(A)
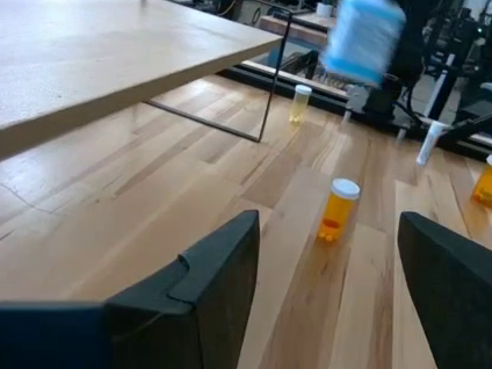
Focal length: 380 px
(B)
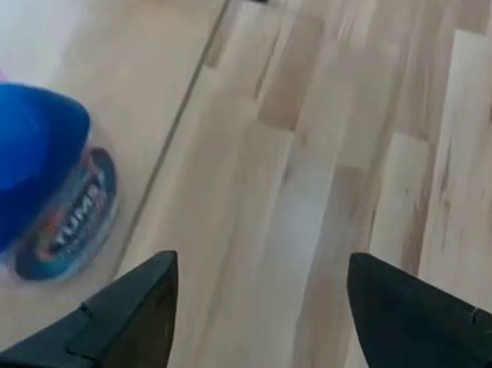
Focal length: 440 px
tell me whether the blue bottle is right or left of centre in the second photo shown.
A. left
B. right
A. left
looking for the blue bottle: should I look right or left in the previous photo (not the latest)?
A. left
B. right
B. right
